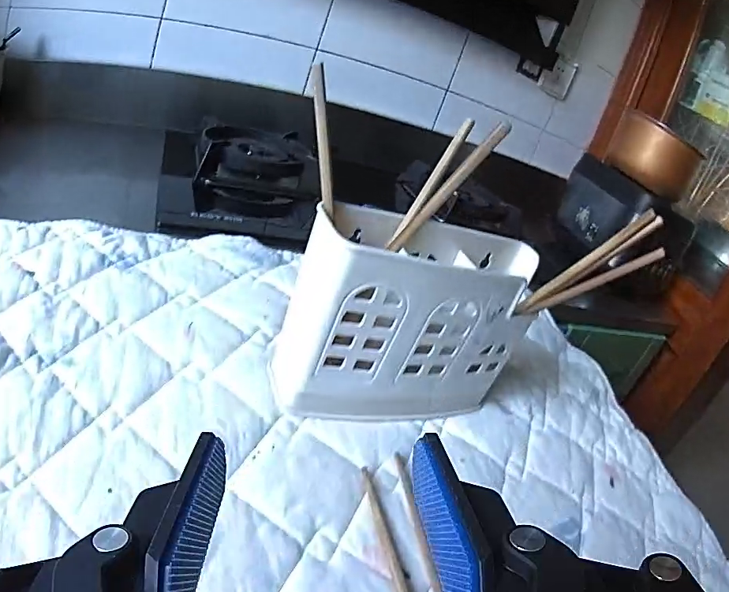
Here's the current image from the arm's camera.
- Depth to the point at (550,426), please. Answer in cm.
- 44.3 centimetres
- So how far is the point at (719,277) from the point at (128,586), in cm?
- 129.4 centimetres
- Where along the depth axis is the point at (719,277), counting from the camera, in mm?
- 967 millimetres
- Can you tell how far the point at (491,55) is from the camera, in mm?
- 1053 millimetres
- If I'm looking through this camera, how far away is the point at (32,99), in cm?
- 74.3 centimetres
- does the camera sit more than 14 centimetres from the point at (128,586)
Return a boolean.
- false
